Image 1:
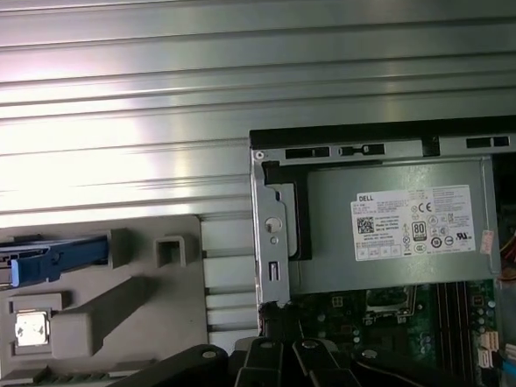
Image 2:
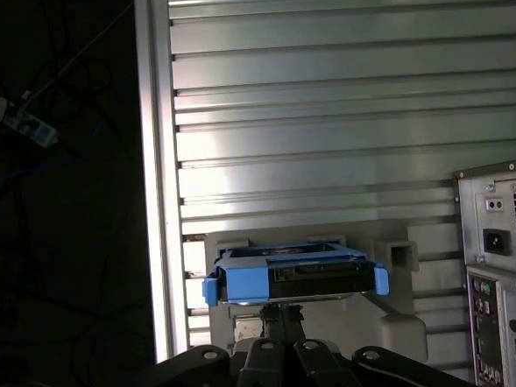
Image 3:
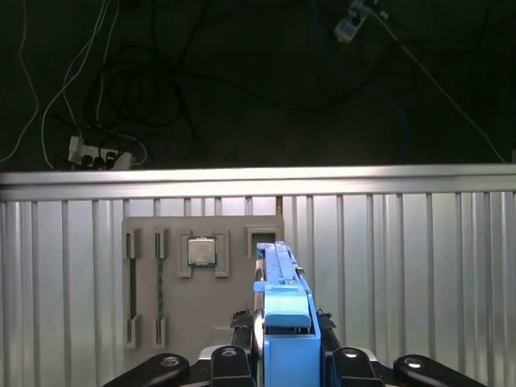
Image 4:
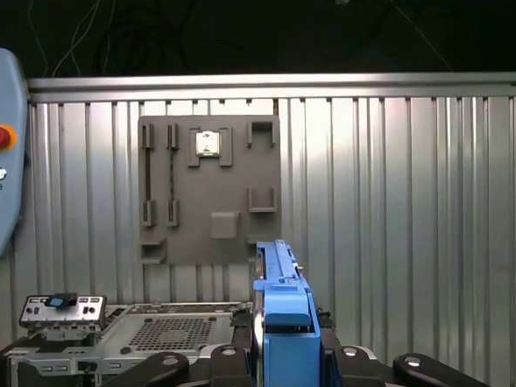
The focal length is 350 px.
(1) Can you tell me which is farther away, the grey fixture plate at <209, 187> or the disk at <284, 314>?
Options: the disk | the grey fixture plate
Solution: the grey fixture plate
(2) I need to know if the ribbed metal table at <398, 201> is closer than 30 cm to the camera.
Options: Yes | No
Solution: No
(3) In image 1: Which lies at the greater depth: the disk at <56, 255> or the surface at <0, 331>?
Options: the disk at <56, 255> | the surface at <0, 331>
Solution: the surface at <0, 331>
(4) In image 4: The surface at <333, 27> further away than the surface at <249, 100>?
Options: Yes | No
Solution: Yes
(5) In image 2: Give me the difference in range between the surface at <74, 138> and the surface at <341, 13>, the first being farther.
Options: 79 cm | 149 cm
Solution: 79 cm
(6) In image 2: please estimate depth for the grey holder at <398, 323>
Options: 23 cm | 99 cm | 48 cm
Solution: 23 cm
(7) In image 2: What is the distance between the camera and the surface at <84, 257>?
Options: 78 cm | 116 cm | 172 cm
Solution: 116 cm
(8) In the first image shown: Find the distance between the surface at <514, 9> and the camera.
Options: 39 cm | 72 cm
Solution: 39 cm
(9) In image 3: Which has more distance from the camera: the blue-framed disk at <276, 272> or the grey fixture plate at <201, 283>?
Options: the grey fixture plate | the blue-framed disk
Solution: the grey fixture plate
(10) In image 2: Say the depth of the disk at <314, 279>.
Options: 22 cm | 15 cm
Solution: 22 cm
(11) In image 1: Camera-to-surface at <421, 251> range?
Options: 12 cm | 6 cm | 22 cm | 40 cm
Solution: 22 cm
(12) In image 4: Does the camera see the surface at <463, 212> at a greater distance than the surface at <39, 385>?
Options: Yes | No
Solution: Yes
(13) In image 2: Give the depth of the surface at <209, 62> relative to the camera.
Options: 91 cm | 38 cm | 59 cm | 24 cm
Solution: 38 cm
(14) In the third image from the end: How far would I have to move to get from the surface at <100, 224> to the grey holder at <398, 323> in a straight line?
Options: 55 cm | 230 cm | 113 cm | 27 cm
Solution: 113 cm
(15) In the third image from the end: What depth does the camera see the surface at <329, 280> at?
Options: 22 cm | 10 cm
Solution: 22 cm
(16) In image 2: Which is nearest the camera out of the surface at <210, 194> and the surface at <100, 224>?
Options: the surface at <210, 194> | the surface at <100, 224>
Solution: the surface at <210, 194>
